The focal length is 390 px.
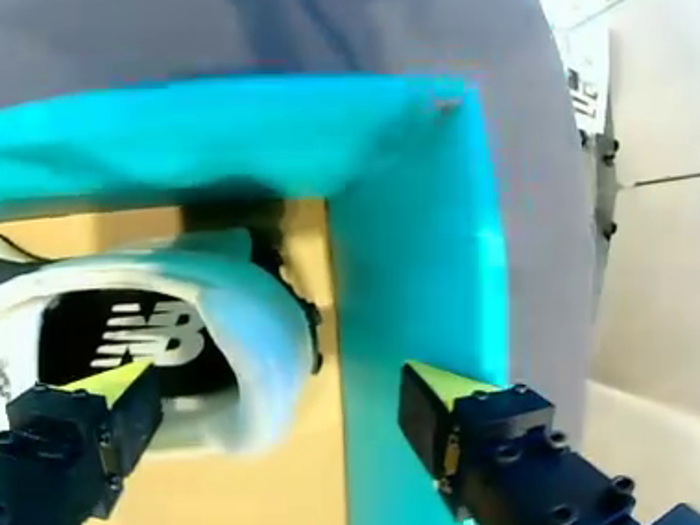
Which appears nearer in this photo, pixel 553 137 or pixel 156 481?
pixel 156 481

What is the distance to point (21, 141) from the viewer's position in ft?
0.199

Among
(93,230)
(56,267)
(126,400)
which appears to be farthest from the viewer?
(93,230)

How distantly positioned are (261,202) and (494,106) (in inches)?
7.13

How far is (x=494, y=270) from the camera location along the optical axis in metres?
0.091

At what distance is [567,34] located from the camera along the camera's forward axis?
3.557 feet

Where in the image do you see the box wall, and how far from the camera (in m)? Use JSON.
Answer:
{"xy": [425, 228], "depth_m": 0.115}

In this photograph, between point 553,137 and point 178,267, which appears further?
point 553,137

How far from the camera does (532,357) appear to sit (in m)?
0.280

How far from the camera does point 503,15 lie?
0.259 m

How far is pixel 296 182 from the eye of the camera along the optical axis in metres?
0.165

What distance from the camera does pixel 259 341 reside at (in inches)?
3.93

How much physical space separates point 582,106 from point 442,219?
1.484 m

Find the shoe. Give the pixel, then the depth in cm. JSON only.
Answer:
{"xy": [74, 320], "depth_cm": 13.9}

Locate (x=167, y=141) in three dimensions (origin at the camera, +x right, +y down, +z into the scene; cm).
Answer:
(-4.6, -3.0, 8.8)

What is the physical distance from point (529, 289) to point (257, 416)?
0.238 meters

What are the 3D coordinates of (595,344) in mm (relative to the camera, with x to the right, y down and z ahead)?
(952, 336, 1266)

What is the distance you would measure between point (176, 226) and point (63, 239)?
68 millimetres

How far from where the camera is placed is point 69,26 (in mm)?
164
